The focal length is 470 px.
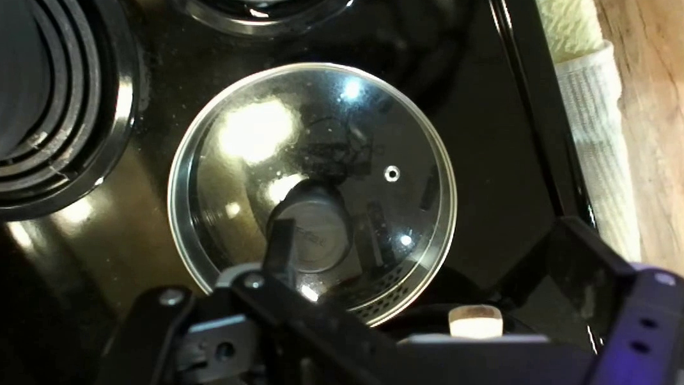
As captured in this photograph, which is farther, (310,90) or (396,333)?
(396,333)

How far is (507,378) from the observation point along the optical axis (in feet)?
0.286

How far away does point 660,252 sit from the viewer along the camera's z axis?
139.5cm

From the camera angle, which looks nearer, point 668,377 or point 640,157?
point 668,377

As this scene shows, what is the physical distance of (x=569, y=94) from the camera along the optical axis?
41.2cm

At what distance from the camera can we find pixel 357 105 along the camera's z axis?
32.7cm

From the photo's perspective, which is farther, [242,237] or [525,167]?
[242,237]

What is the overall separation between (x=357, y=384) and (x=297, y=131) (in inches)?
10.92

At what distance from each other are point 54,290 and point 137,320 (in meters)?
0.347

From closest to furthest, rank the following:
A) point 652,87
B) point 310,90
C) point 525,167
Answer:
point 310,90, point 525,167, point 652,87

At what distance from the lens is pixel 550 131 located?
0.348 m

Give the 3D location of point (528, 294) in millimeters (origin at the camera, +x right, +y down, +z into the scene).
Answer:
(156, 85, 392)

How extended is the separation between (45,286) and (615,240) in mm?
507

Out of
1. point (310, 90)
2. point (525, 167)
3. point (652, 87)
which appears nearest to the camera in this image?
point (310, 90)

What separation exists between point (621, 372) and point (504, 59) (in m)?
0.297

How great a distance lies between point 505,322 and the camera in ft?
1.303

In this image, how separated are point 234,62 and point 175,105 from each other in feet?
0.179

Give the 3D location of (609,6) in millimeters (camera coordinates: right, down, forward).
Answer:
(684, -476, 1205)

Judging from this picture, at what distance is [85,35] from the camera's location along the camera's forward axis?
0.318 metres

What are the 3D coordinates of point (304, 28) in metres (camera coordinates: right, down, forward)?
(-0.026, -0.115, 0.327)

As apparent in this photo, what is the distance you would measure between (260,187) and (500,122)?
18.8 centimetres

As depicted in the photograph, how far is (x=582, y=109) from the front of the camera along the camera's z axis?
1.349 ft

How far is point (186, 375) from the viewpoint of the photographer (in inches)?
4.26
